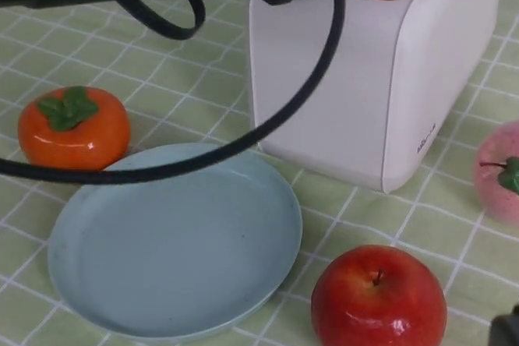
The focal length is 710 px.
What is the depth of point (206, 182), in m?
0.569
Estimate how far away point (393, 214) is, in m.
0.535
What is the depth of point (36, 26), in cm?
76.9
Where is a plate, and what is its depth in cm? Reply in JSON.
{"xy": [175, 248], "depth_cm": 53.2}
